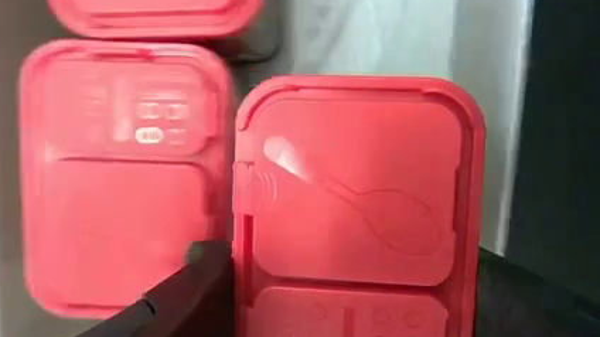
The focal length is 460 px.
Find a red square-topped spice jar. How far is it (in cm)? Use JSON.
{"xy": [358, 235], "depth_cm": 8.8}
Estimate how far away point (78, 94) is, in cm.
10.1
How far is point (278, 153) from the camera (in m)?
0.088
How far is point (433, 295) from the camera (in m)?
0.088
